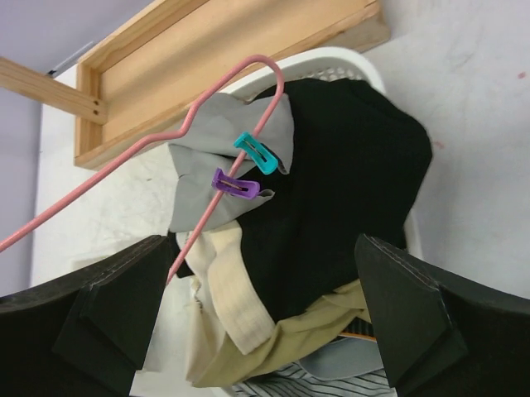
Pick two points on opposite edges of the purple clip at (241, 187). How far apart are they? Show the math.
True size ≈ 3.0 cm
Edge pixels: (214, 177), (257, 193)
Apparent size = √((257 − 214)² + (193 − 177)²) = 46 px
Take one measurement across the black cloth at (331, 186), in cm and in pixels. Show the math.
True size ≈ 20.8 cm
Edge pixels: (271, 314), (377, 92)
Apparent size = √((377 − 271)² + (314 − 92)²) = 246 px
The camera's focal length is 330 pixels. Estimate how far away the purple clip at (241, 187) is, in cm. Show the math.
Depth = focal length × true size / apparent size = 330 × 3.0 / 46 = 21.5 cm
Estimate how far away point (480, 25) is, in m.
0.338
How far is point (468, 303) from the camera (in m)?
0.067
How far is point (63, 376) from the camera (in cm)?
7.4
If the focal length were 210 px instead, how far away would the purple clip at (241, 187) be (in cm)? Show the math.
Depth = focal length × true size / apparent size = 210 × 3.0 / 46 = 13.7 cm
